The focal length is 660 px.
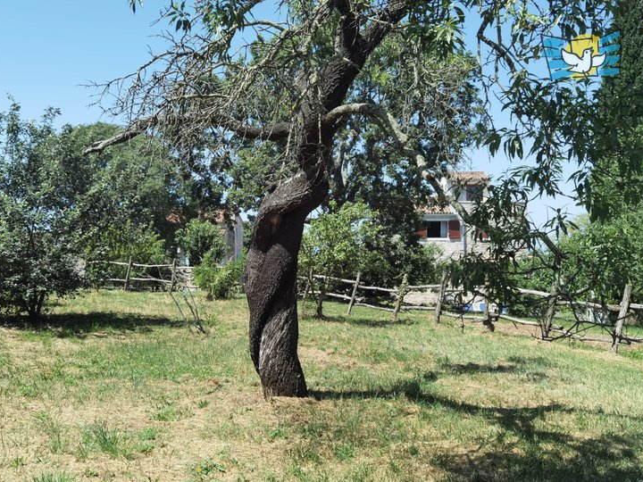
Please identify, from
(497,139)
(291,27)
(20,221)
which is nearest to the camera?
(497,139)

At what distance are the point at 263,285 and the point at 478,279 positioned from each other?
3.07m

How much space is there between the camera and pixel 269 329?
7716mm

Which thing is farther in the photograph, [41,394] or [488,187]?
[41,394]

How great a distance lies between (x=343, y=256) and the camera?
708 inches

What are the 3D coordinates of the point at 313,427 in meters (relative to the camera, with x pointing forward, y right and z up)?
(6.94, -0.08, -1.96)

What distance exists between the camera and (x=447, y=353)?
13.1 meters

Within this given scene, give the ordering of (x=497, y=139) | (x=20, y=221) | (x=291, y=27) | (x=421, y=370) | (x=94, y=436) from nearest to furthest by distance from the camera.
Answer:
(x=497, y=139) → (x=94, y=436) → (x=291, y=27) → (x=421, y=370) → (x=20, y=221)

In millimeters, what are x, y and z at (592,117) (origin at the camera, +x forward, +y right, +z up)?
(5110, 2086, 952)

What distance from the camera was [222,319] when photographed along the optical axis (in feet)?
56.2

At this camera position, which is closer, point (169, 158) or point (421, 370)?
point (169, 158)

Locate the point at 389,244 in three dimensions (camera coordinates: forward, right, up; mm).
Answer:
(28363, 2935, -135)

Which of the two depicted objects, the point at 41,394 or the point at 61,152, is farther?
the point at 61,152

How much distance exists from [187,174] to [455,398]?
4730mm

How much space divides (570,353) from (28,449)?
11584mm

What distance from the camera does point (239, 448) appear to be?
626 centimetres

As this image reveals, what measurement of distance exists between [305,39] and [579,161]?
3.75 meters

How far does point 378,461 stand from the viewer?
6.09 meters

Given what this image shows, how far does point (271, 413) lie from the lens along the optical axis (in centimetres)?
734

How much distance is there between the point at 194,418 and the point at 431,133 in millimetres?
4251

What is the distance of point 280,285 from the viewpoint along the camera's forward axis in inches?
302

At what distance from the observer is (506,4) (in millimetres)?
5753

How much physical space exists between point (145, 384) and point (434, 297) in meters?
25.1
